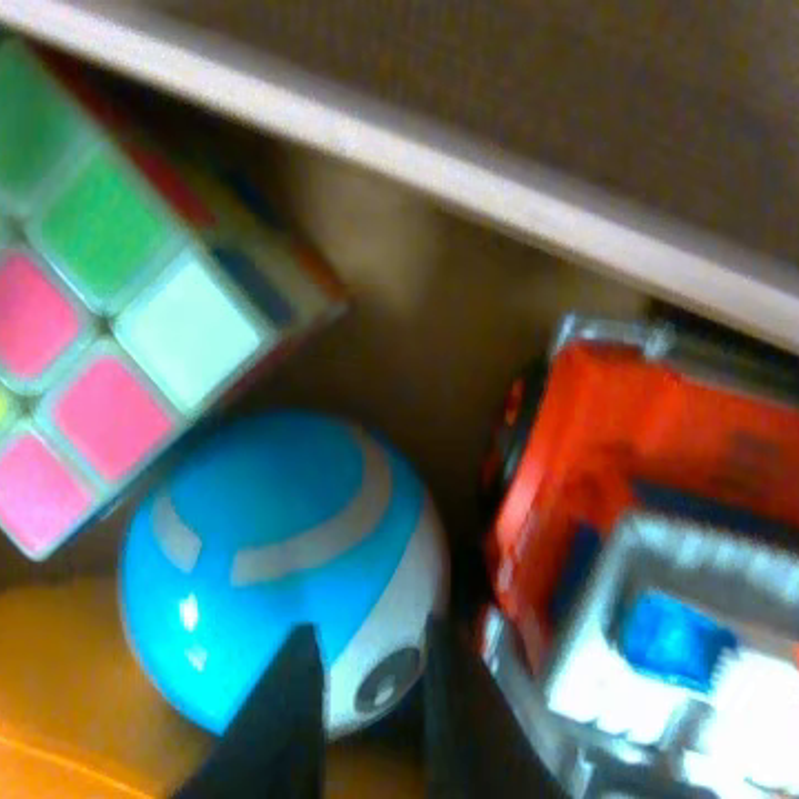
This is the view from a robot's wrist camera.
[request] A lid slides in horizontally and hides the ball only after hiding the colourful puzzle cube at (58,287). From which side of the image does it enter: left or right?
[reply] Left.
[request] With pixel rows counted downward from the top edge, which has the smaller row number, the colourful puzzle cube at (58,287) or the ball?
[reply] The colourful puzzle cube.
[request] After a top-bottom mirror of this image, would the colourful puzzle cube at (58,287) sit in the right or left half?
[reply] Left.
